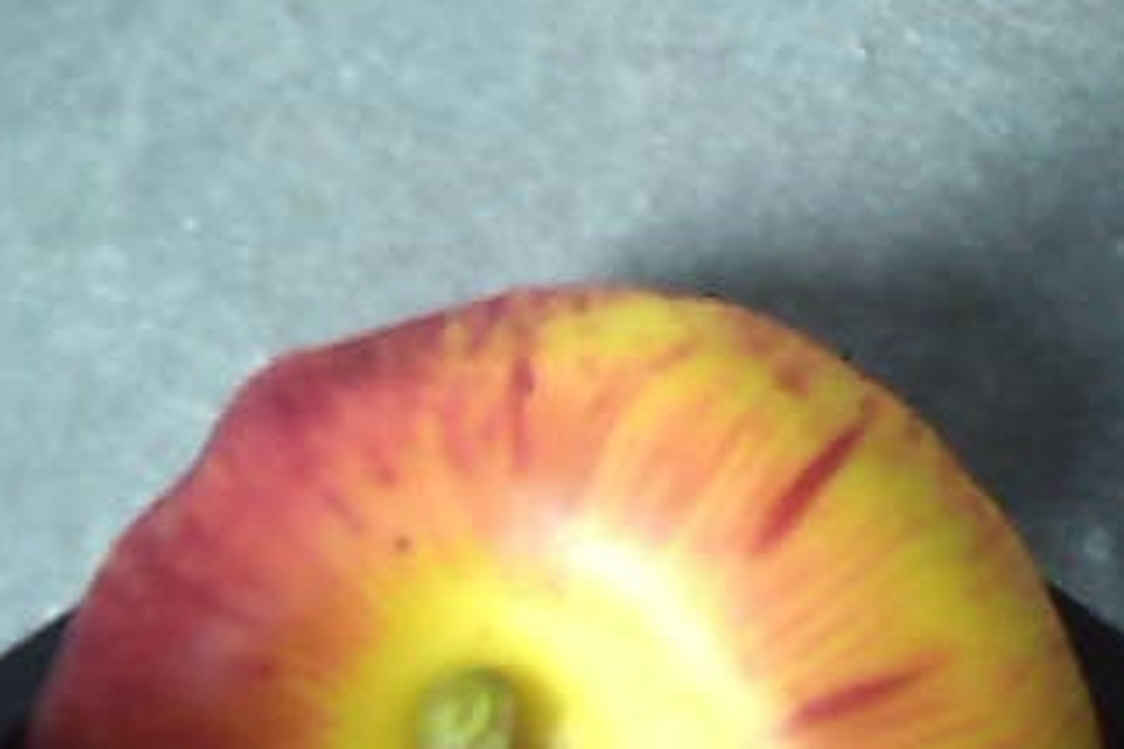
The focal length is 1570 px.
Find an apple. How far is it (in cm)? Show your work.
Pixel: (572, 719)
Edge pixels: (40, 700), (1087, 700)
Apparent span = 1087 − 40 = 1047 px
Physical span ≈ 6.0 cm
Depth = focal length × physical span ÷ apparent span = 1570 × 6.0 ÷ 1047 = 9.0 cm
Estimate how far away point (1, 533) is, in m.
0.15
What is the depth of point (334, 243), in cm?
15.1
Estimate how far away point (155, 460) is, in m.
0.15
